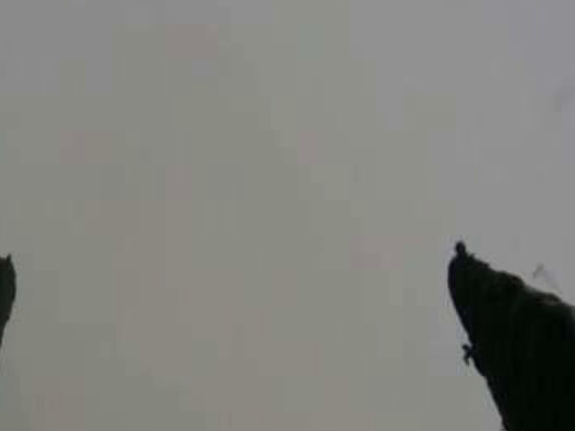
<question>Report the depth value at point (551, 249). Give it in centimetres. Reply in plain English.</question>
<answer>The photo places point (551, 249) at a depth of 56.4 cm.</answer>
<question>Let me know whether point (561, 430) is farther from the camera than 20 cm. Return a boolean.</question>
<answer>false</answer>
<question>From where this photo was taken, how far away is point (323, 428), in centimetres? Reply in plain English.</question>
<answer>The photo places point (323, 428) at a depth of 58.2 cm.</answer>
